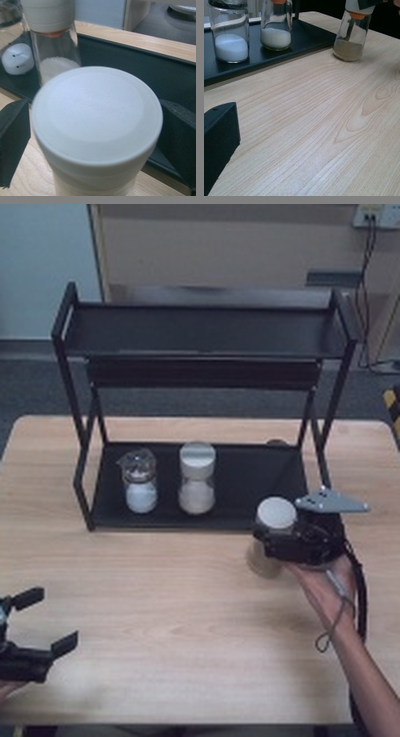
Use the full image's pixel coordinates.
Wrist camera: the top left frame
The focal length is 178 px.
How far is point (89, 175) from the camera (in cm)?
6.7
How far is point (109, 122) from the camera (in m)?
0.073
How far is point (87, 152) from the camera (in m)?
0.065
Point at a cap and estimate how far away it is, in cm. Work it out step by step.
Pixel: (97, 111)
Endpoints: (33, 131), (160, 131)
Size in pixels = 160 - 33 = 127 px
Actual size ~ 5.0 cm
Depth = focal length * actual size / size in pixels = 178 * 5.0 / 127 = 7.0 cm
